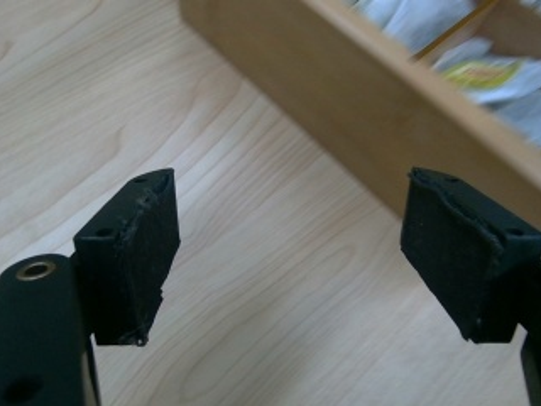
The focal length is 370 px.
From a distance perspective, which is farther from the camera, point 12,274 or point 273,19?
point 273,19

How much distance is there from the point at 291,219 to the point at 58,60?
16.7 cm

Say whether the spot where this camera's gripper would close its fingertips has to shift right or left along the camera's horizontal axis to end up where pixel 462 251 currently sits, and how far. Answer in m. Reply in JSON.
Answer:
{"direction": "right", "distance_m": 0.033}

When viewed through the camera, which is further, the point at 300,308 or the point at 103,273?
the point at 300,308

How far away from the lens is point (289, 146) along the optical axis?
205mm

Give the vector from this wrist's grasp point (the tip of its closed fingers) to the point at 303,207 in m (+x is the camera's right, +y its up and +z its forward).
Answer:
(0.008, 0.000, 0.079)

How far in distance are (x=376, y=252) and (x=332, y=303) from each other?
0.115 feet

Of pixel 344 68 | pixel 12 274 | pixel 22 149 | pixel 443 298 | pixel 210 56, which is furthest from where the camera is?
pixel 210 56

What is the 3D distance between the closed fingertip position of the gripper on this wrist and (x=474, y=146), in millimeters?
73

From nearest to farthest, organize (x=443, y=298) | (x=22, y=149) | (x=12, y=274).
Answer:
(x=12, y=274)
(x=443, y=298)
(x=22, y=149)

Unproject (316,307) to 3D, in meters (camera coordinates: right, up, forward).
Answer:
(0.022, -0.049, 0.171)

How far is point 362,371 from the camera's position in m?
0.16

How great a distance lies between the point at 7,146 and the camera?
18.8 cm

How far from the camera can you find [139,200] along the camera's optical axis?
0.280ft

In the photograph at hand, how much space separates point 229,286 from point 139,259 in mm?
98

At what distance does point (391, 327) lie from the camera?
171 millimetres

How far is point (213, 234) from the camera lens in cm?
18.0

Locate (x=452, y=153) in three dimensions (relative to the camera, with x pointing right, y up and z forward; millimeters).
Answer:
(71, 19, 143)

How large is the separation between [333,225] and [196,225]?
0.07m

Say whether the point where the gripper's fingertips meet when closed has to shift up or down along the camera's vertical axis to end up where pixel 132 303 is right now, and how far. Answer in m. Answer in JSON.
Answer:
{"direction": "down", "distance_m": 0.019}

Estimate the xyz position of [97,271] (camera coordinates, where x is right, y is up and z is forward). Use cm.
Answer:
(-3.4, -1.3, 7.2)

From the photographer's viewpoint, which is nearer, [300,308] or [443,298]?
[443,298]

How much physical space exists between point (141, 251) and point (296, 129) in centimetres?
14.8

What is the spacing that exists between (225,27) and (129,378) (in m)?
0.18

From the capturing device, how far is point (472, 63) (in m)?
0.17

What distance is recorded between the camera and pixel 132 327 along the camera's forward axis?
0.250 ft

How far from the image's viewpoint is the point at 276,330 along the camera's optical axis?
0.17m
